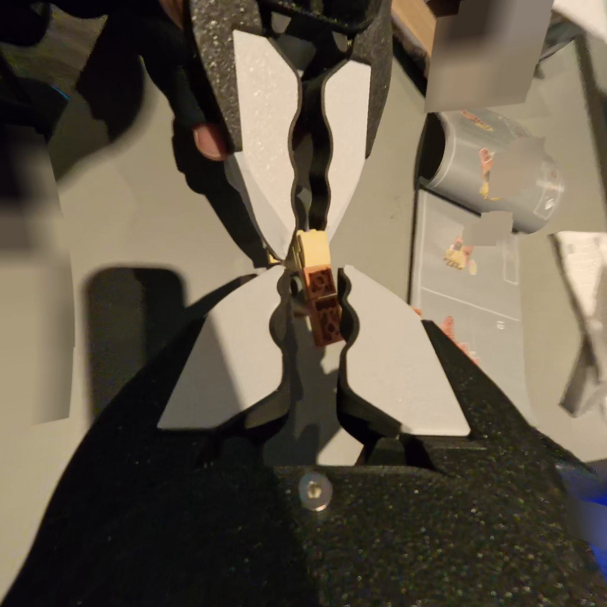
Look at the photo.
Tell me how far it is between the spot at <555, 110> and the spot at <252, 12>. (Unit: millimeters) 484 mm
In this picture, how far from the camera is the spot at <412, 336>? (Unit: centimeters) 8.8 cm
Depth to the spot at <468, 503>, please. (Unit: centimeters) 4.9 cm
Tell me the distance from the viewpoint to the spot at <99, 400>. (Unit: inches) 5.8 in
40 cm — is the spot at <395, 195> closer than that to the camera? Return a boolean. True
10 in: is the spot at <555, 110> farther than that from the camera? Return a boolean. True
